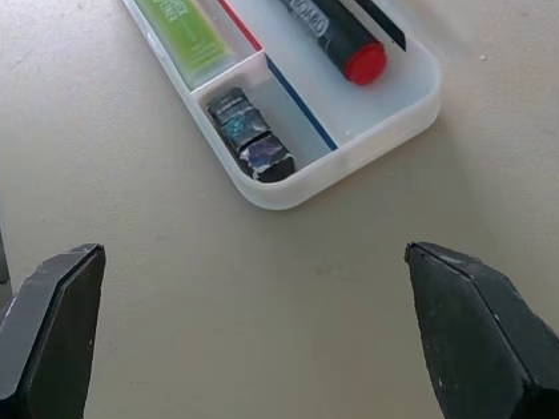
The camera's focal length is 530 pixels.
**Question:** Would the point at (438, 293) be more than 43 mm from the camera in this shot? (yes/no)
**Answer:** Yes.

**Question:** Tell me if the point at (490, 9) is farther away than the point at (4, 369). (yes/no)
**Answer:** Yes.

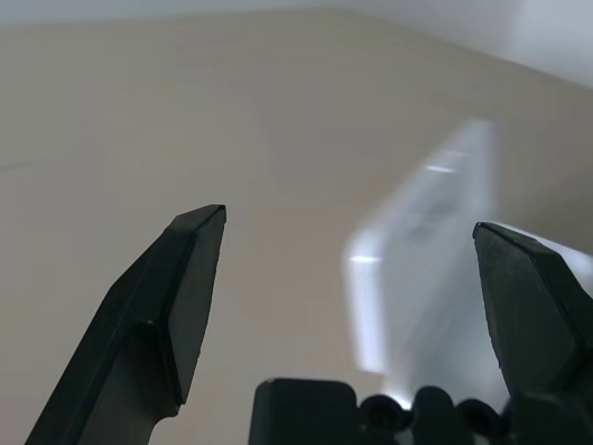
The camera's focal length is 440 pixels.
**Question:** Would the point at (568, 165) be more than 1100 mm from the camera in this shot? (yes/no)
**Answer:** No.

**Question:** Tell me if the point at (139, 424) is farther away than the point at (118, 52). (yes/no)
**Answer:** No.

